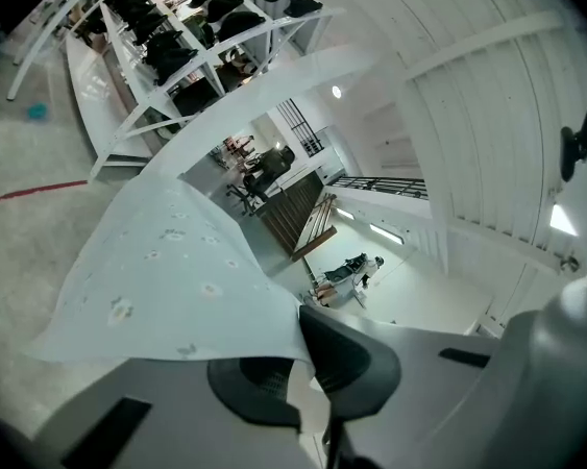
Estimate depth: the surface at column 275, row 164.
Somewhere near 2.10 m.
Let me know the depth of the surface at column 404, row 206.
Roughly 2.65 m.
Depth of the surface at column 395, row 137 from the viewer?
That's 5.14 m.
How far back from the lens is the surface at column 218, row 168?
2.77 m or so.
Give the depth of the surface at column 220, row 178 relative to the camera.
I'd say 2.49 m.
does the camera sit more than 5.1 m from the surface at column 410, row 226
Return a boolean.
false
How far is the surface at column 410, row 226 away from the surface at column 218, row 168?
Somewhere around 4.13 m.
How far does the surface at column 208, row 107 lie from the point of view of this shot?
Around 0.94 m.
